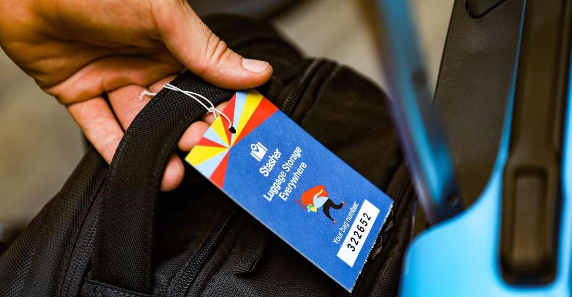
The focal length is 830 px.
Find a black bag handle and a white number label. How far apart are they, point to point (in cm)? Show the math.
Black bag handle: at (142, 182), depth: about 47.1 cm
White number label: at (358, 233), depth: about 48.3 cm
Difference in the image plane: about 12.7 cm
Depth difference = 48.3 - 47.1 = 1.2 cm
Total distance = sqrt(difference in the image plane^2 + depth difference^2) = sqrt(12.7^2 + 1.2^2) = 12.8 cm
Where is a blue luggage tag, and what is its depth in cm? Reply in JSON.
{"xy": [293, 185], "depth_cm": 47.8}
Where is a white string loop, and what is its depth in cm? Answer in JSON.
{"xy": [197, 99], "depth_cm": 49.3}
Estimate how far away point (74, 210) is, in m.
0.484
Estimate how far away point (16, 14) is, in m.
0.536
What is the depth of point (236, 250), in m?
0.496
